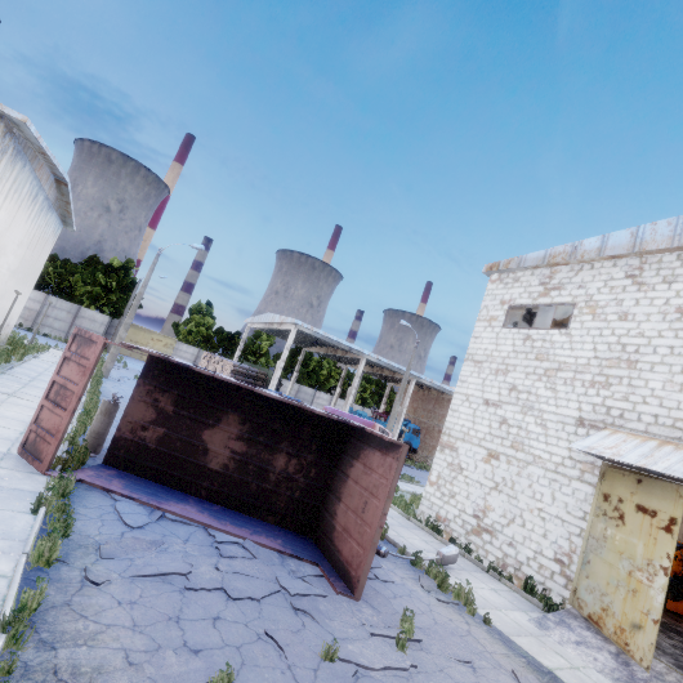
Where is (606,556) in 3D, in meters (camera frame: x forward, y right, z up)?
(10.35, 6.83, -5.52)

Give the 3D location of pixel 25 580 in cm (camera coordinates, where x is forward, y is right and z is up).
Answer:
(558, -410, -312)

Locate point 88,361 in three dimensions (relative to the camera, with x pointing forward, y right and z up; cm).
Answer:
(920, -547, -44)

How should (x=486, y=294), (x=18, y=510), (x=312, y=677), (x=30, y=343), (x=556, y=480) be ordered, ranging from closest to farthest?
(x=312, y=677) < (x=18, y=510) < (x=556, y=480) < (x=486, y=294) < (x=30, y=343)

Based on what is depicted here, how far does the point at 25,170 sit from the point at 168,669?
1782 cm

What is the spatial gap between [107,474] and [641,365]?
1449cm

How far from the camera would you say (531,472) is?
13285 millimetres

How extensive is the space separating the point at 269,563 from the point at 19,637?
4605 millimetres

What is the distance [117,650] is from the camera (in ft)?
16.1

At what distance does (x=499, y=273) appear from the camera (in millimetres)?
17736

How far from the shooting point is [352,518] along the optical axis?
8952 millimetres

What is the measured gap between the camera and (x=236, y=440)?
417 inches

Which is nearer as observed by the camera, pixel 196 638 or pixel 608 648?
pixel 196 638

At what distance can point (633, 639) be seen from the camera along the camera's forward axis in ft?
28.9

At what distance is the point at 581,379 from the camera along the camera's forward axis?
42.6ft

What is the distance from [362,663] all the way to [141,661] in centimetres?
305

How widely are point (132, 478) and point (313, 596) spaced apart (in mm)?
5397

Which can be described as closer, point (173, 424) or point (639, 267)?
point (173, 424)

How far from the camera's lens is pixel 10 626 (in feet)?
15.6

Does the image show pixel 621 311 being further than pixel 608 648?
Yes

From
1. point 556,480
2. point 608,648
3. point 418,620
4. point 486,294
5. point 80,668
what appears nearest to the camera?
point 80,668

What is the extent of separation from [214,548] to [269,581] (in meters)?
1.40

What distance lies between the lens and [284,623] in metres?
6.54
